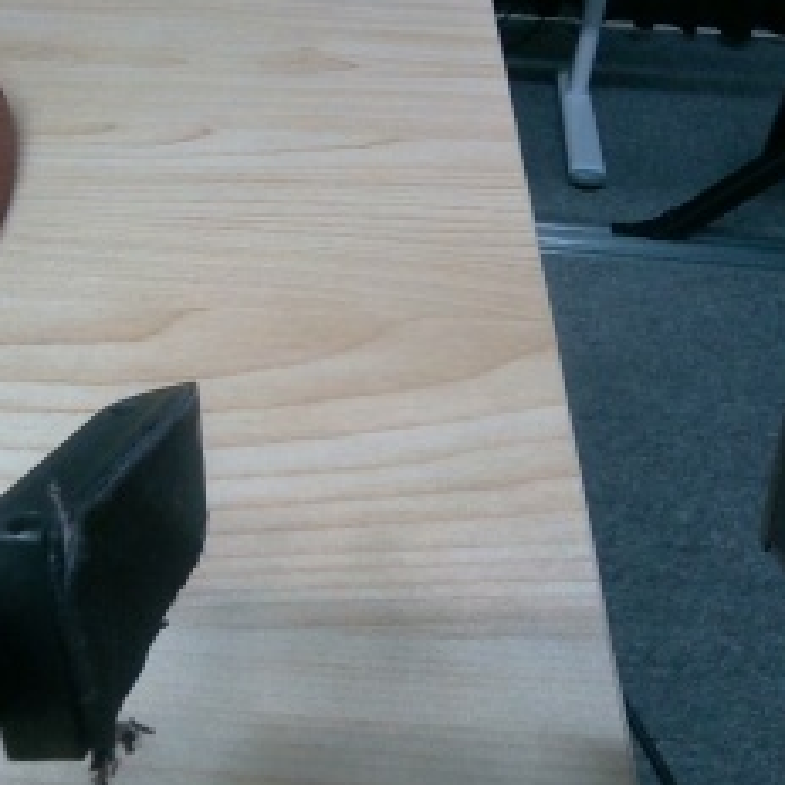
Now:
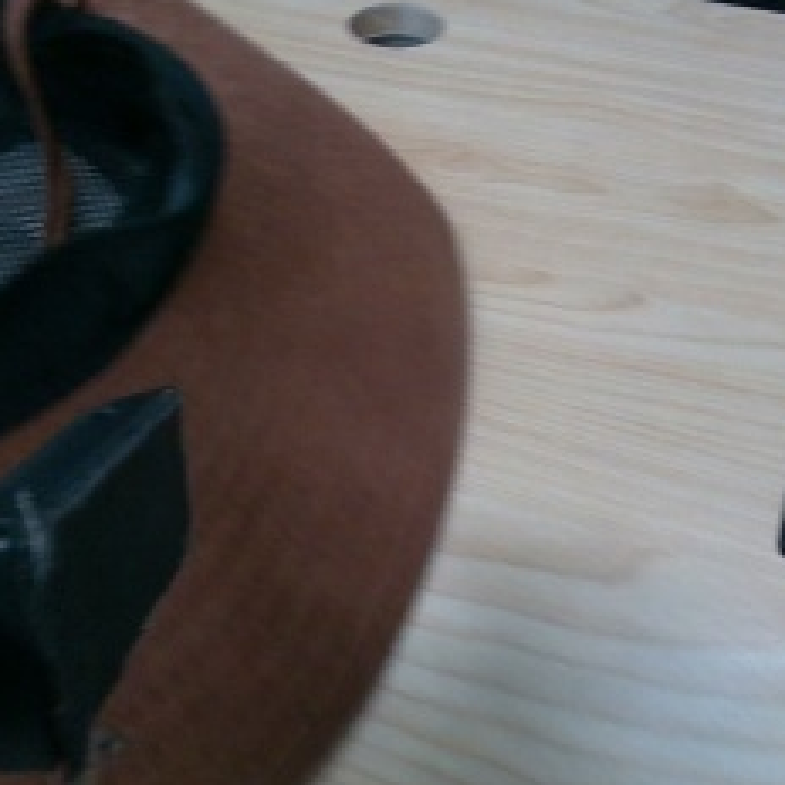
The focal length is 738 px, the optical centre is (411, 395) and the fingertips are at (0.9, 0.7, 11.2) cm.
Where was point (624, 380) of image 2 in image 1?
[181, 189]
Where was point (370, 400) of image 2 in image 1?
out of view
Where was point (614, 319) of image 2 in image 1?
[179, 148]
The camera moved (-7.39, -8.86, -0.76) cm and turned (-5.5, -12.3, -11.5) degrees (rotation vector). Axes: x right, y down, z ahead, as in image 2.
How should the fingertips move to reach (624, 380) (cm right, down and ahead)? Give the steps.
In image 1: (181, 189)
Lens distortion: small
Corrected for the turn = (181, 189) rotated by (5.5, 12.3, 11.5) degrees = (392, 93)
Disparity in y = 93 - 380 = -287 px
Pixels from centre = 93 - 395 = -302 px
Depth = (focal length * move down - pixels from centre * move ahead) / disparity = (738 * (-8.86) - (-302) * (-0.76)) / (-287) = (-6538.68 - 229.52) / (-287) = -6768.2 / (-287) = 23.6 cm
Right of the camera = (x - centre x) * depth / focal length = (624 - 411) * 23.6 / 738 = 6.8 cm
Down from the camera = (y - centre y) * depth / focal length = (380 - 395) * 23.6 / 738 = -0.5 cm
From the fingertips = (right, down, depth) - fingertips = (6.8, -0.5, 23.6) - (0.9, 0.7, 11.2) = (5.9, -1.2, 12.4) cm
Between the fingers? no
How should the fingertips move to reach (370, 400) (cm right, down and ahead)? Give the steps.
In image 1: out of view, so can't triangulate
Estimated depth ~ 21.7 cm
Right of the camera = (x - centre x) * depth / focal length = (370 - 411) * 21.7 / 738 = -1.2 cm
Down from the camera = (y - centre y) * depth / focal length = (400 - 395) * 21.7 / 738 = 0.1 cm
From the fingertips = (right, down, depth) - fingertips = (-1.2, 0.1, 21.7) - (0.9, 0.7, 11.2) = (-2.1, -0.6, 10.5) cm
Between the fingers? no
